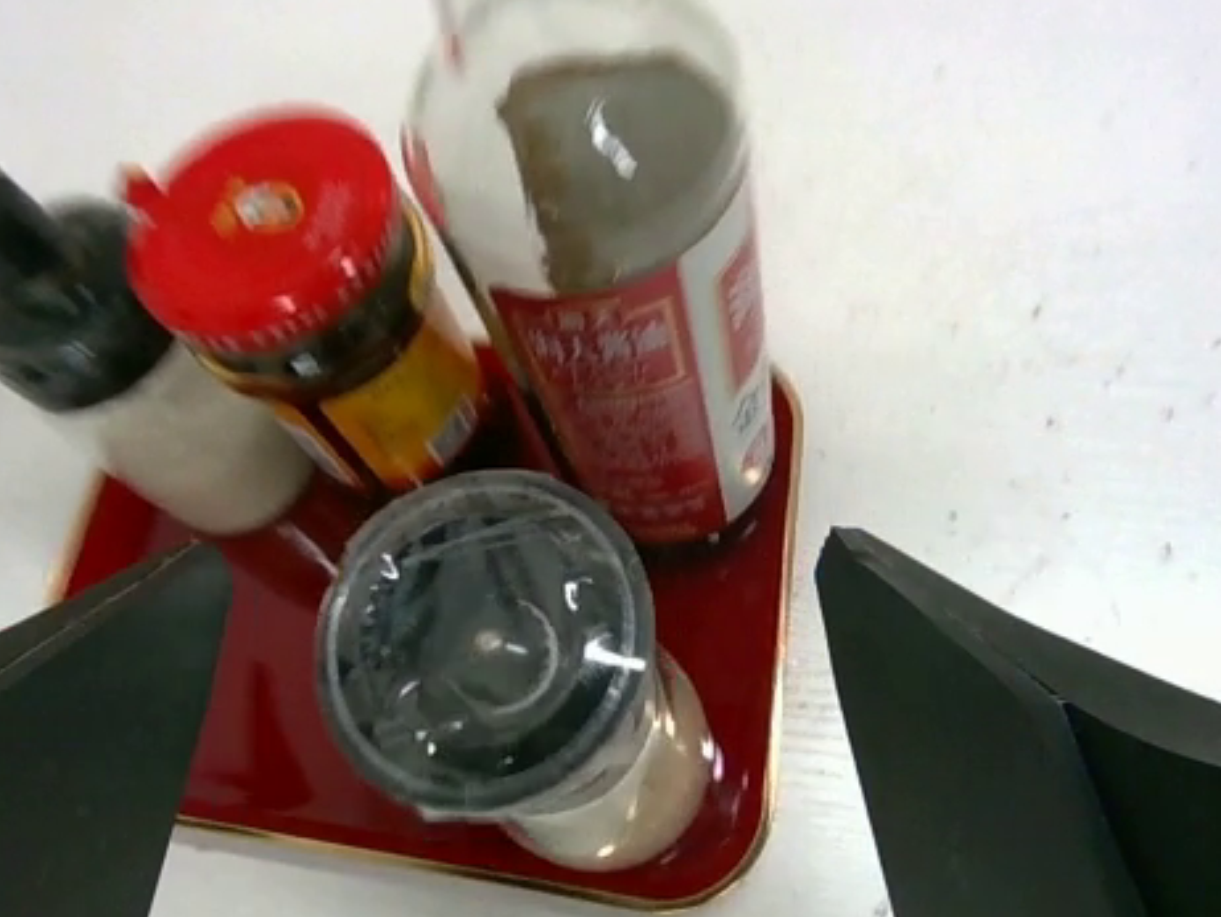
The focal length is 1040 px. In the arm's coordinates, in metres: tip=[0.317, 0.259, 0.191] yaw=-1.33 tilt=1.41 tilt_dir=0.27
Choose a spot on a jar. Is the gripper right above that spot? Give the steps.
Jar: at (492, 680)
Spot straight below the gripper: (575, 642)
Error right in the picture: about -0.015 m
Error up in the picture: about -0.006 m
Picture right, in the arm's axes = (cos(yaw), sin(yaw)) = (cos(-1.33), sin(-1.33)) = (0.238, -0.971)
Picture up, in the arm's axes = (-sin(yaw), cos(yaw)) = (0.971, 0.238)
Move = error right * picture right + error up * picture up = -0.015 * (0.238, -0.971) + (-0.006) * (0.971, 0.238) = (-0.009, 0.013) m
Target = tip + move = (0.317, 0.259) + (-0.009, 0.013) = (0.308, 0.272) m
Distance to move = sqrt((-0.009)^2 + 0.013^2) = 0.016 m
Lined up (within 0.02 m)? 0.016 < 0.02, so yes
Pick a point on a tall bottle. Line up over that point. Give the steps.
Tall bottle: at (577, 149)
Spot straight below the gripper: (575, 642)
Error right in the picture: about 0.012 m
Error up in the picture: about 0.069 m
Picture right, in the arm's axes = (cos(yaw), sin(yaw)) = (cos(-1.33), sin(-1.33)) = (0.238, -0.971)
Picture up, in the arm's axes = (-sin(yaw), cos(yaw)) = (0.971, 0.238)
Move = error right * picture right + error up * picture up = 0.012 * (0.238, -0.971) + 0.069 * (0.971, 0.238) = (0.070, 0.005) m
Target = tip + move = (0.317, 0.259) + (0.070, 0.005) = (0.387, 0.264) m
Distance to move = sqrt(0.070^2 + 0.005^2) = 0.070 m
Lined up before moving (within 0.02 m)? 0.070 >= 0.02, so no
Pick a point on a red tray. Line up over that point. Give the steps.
Red tray: at (270, 778)
Spot straight below the gripper: (575, 642)
Error right in the picture: about -0.123 m
Error up in the picture: about 0.011 m (measured in the arm's xy plane; from this camera angle, the point appears below the landing spot)
Picture right, in the arm's axes = (cos(yaw), sin(yaw)) = (cos(-1.33), sin(-1.33)) = (0.238, -0.971)
Picture up, in the arm's axes = (-sin(yaw), cos(yaw)) = (0.971, 0.238)
Move = error right * picture right + error up * picture up = -0.123 * (0.238, -0.971) + 0.011 * (0.971, 0.238) = (-0.019, 0.122) m
Target = tip + move = (0.317, 0.259) + (-0.019, 0.122) = (0.298, 0.381) m
Distance to move = sqrt((-0.019)^2 + 0.122^2) = 0.123 m
Lined up before moving (within 0.02 m)? 0.123 >= 0.02, so no
